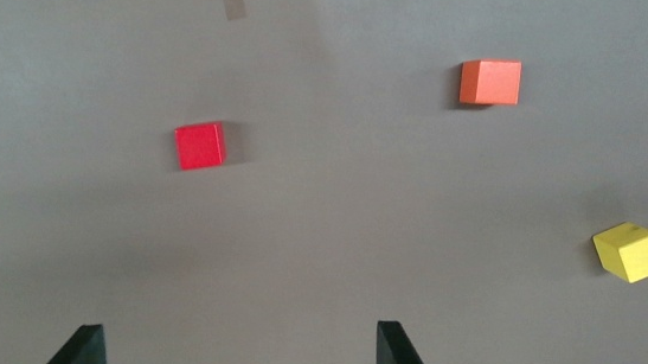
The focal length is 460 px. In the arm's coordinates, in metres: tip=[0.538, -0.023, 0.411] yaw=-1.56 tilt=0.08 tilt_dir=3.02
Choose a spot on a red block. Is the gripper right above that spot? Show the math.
Red block: pixel (201, 147)
Going straight down, the gripper lands at: (268, 153)
Error right in the image ≈ -0.078 m
Error up in the image ≈ 0.015 m
Image right, in the arm's axes = (cos(yaw), sin(yaw)) = (cos(-1.56), sin(-1.56)) = (0.011, -1.000)
Image up, in the arm's axes = (-sin(yaw), cos(yaw)) = (1.000, 0.011)
Move = error right × image right + error up × image up = -0.078 × (0.011, -1.000) + 0.015 × (1.000, 0.011) = (0.014, 0.078) m
Goal = tip + move = (0.538, -0.023) + (0.014, 0.078) = (0.552, 0.055) m
Length of the move = √(0.014² + 0.078²) = 0.079 m
Lined up (within 0.02 m)? 0.079 ≥ 0.02, so no
